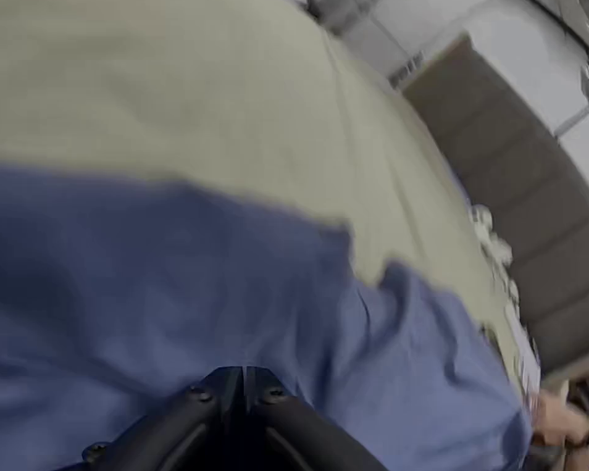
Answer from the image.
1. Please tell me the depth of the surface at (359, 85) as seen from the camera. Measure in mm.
Estimated at 707 mm.
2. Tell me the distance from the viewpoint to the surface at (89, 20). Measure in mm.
Maybe 177 mm.
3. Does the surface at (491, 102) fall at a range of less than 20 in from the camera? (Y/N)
N.
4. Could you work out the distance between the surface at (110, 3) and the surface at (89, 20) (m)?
Estimated: 0.044 m.
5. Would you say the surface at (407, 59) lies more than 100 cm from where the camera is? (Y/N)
Y.
